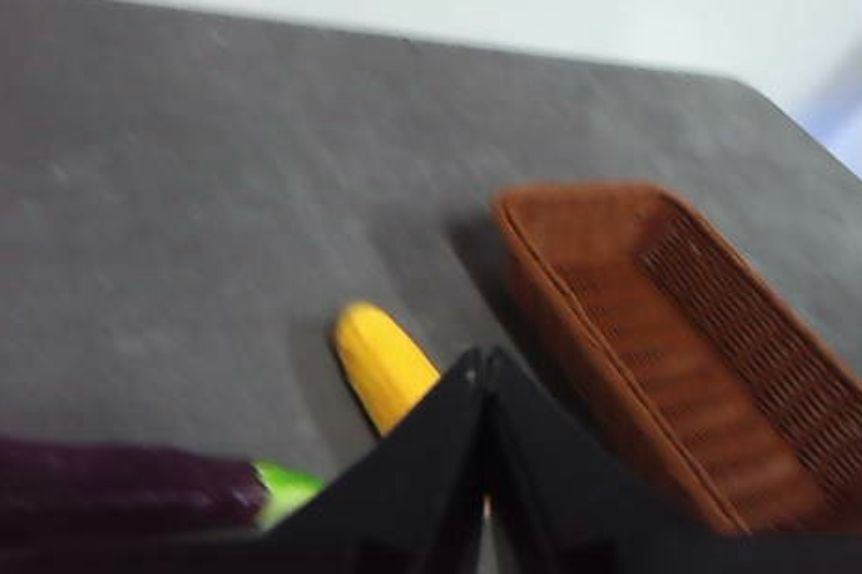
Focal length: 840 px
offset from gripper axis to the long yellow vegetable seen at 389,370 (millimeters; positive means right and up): (-50, -165)
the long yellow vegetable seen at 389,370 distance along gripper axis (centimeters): 27
